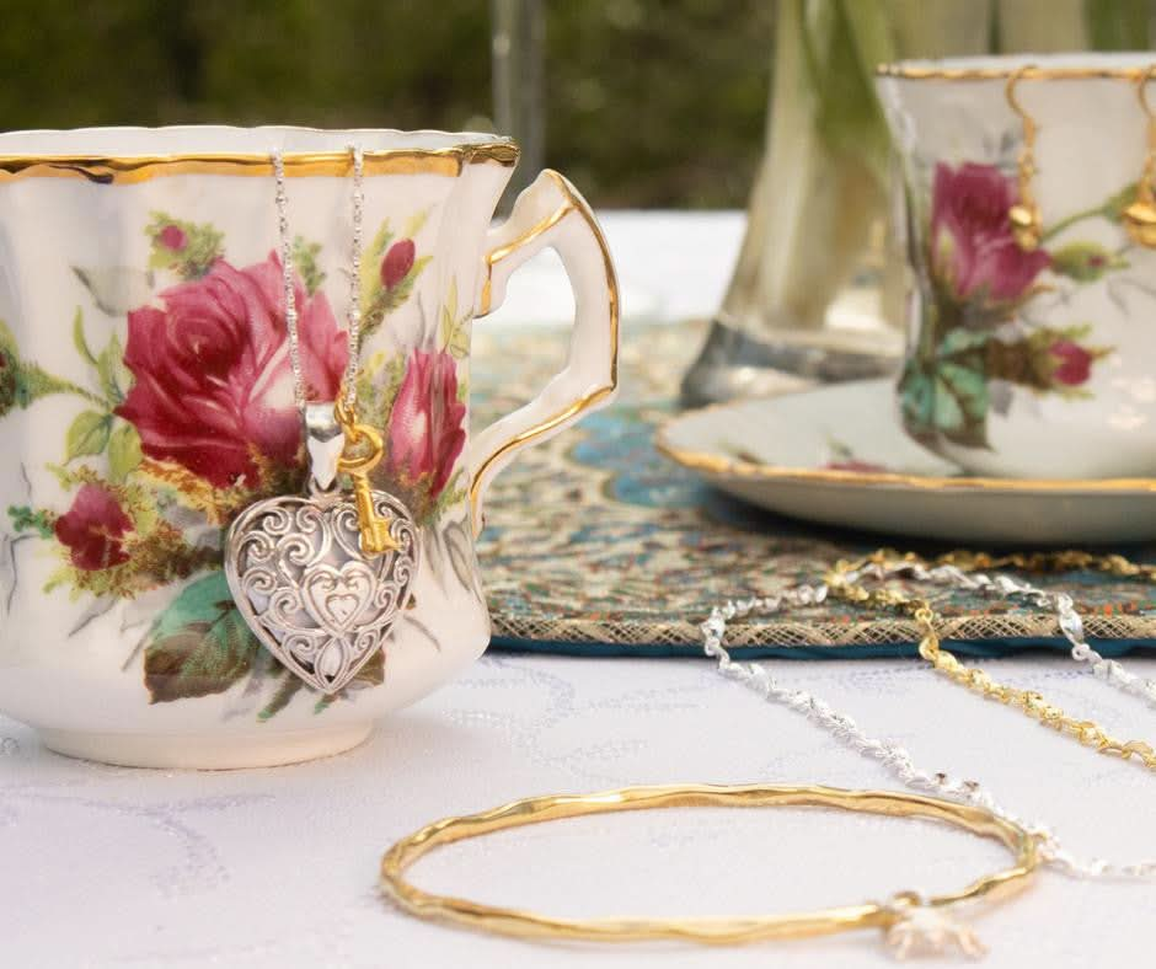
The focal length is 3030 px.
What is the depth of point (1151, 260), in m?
0.481
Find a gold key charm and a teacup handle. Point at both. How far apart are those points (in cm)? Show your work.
Gold key charm: at (362, 483), depth ~ 36.1 cm
Teacup handle: at (588, 333), depth ~ 40.3 cm
Offset across the image ~ 3.4 cm
Depth offset = 40.3 - 36.1 = 4.2 cm
Distance = sqrt(offset across the image**2 + depth offset**2) = sqrt(3.4**2 + 4.2**2) = 5.4 cm
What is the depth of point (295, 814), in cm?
35.7
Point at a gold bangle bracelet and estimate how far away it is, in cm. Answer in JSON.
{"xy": [888, 917], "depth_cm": 31.5}
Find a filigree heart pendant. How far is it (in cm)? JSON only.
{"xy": [319, 582], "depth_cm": 35.5}
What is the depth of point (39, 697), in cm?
36.4
